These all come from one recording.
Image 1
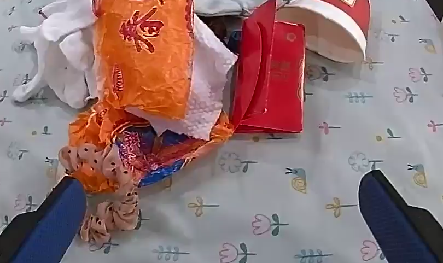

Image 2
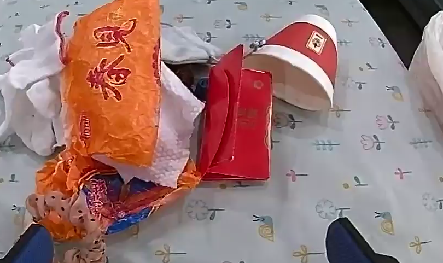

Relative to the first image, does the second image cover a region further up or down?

up

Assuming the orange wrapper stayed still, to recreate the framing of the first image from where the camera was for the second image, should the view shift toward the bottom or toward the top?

toward the bottom

